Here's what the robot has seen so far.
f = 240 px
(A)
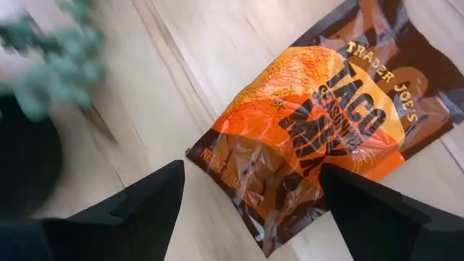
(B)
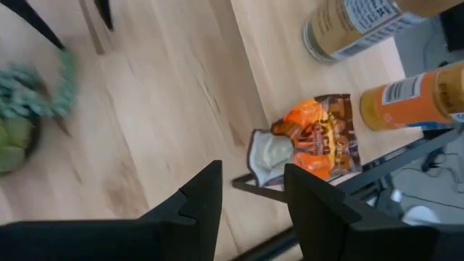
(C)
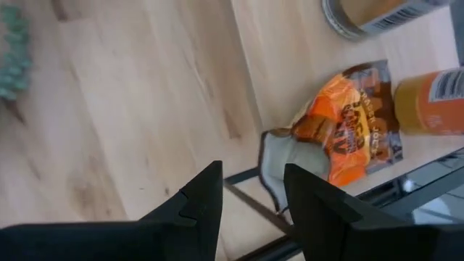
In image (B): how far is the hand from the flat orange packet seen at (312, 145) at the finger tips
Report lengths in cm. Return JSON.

{"estimate_cm": 10.2}

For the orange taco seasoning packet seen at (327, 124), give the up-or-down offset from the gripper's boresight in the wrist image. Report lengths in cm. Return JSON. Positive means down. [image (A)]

{"down_cm": -2.3}

